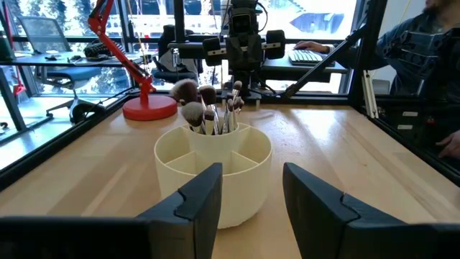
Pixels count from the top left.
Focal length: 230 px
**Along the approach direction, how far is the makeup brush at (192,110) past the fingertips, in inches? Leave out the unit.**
6.3

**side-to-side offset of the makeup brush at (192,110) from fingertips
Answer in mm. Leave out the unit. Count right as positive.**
-56

